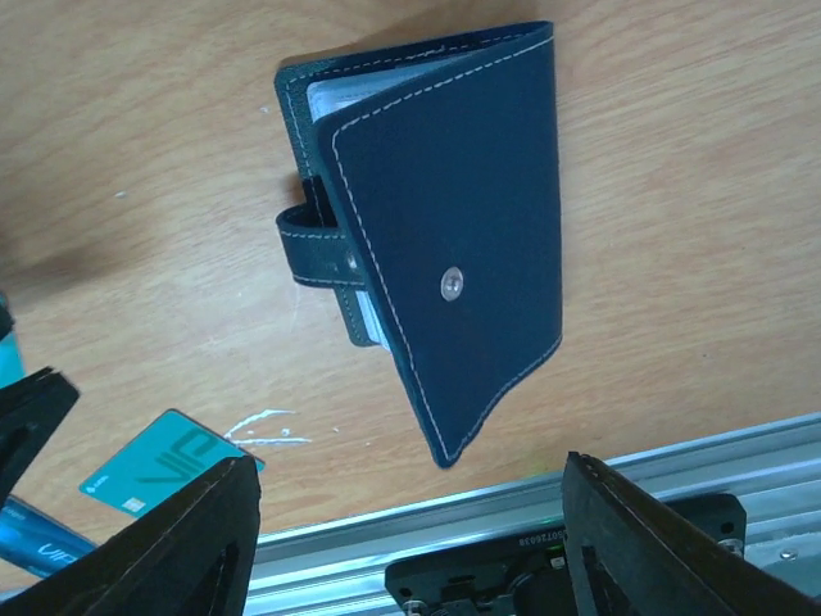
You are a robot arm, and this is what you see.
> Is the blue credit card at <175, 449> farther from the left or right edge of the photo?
right
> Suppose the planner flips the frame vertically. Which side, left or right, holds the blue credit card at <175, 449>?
left
